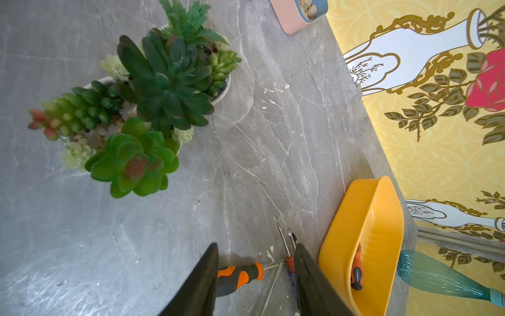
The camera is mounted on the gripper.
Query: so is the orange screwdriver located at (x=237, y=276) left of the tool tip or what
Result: yes
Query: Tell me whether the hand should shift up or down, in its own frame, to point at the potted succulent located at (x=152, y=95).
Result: up
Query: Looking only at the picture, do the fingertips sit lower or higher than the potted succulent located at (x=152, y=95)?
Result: lower
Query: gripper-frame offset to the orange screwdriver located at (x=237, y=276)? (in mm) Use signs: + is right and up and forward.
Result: (-19, -127, 62)
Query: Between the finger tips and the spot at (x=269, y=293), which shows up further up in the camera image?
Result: the finger tips
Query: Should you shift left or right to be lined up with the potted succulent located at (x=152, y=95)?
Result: left
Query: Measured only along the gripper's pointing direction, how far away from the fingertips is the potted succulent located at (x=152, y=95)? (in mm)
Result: 68
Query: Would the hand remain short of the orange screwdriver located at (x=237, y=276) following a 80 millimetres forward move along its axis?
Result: no
